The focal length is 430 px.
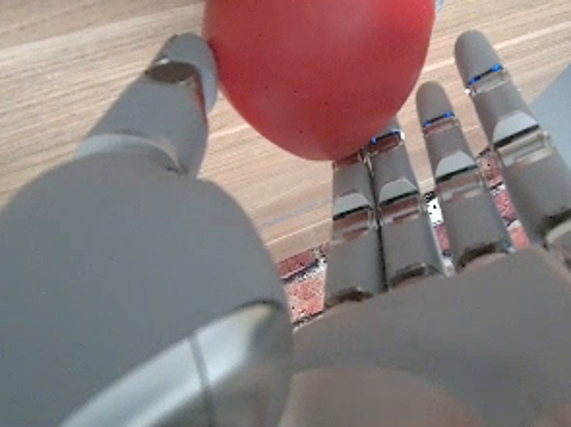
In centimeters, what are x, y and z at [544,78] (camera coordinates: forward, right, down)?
(38.8, 26.0, -12.5)

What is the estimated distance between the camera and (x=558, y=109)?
1.617m

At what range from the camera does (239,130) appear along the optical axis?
10.87 inches

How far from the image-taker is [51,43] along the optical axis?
16.9 cm

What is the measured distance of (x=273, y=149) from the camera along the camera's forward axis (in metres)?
0.322

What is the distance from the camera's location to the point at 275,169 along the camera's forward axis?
356 millimetres

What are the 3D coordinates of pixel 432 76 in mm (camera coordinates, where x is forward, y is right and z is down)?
(298, 109, -93)

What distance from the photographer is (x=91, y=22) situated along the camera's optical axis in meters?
0.165

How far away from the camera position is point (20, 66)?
0.575 feet

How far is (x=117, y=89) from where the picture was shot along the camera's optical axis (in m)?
0.204

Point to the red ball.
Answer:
(322, 22)
